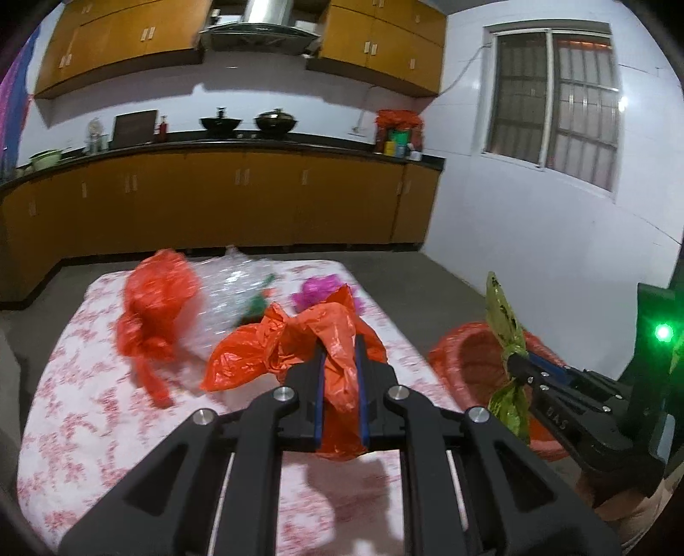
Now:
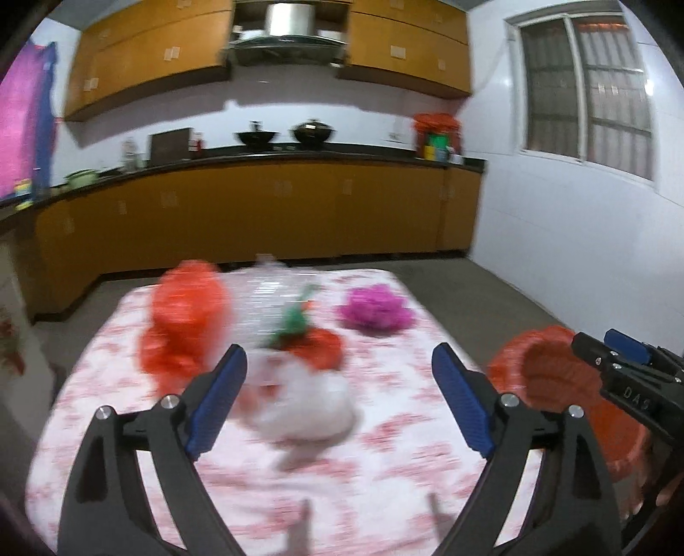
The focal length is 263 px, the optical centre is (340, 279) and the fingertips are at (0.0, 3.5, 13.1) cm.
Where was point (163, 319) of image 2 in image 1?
[140, 305]
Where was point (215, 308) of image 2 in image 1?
[188, 294]
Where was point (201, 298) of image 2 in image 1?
[174, 286]
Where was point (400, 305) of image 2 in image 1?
[349, 294]
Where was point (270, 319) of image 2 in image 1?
[236, 305]
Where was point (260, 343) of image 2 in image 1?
[226, 326]
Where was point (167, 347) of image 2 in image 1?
[140, 331]
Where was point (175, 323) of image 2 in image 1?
[152, 308]
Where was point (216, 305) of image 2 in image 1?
[189, 292]
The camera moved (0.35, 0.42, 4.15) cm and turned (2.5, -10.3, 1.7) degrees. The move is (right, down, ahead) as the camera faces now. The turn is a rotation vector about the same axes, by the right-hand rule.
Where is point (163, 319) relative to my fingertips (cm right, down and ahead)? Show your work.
In image 1: (140, 305)
Lens distortion: too large to triangulate
Estimated depth ~ 21.0 cm
Right of the camera ~ -17.1 cm
Down from the camera ~ 3.9 cm
From the fingertips = (right, down, depth) - fingertips = (-17.1, 3.9, 21.0) - (0.0, 3.5, 13.1) = (-17.1, 0.4, 7.9) cm
If I closed now, would that point be between the fingertips? no
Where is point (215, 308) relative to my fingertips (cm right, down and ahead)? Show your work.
In image 1: (188, 294)
Lens distortion: too large to triangulate
Estimated depth ~ 23.5 cm
Right of the camera ~ -12.2 cm
Down from the camera ~ 2.8 cm
From the fingertips = (right, down, depth) - fingertips = (-12.2, 2.8, 23.5) - (0.0, 3.5, 13.1) = (-12.2, -0.7, 10.4) cm
If I closed now, would that point be between the fingertips? no
